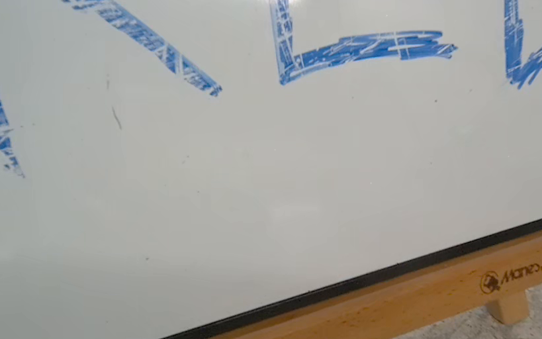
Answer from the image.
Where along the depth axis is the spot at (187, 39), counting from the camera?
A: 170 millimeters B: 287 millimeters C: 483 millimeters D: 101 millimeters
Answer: A: 170 millimeters
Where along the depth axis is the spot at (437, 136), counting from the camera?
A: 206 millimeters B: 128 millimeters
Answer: A: 206 millimeters
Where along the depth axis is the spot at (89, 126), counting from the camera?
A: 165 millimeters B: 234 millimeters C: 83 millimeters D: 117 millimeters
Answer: A: 165 millimeters
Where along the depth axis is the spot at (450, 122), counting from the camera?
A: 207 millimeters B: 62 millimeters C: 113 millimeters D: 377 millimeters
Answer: A: 207 millimeters
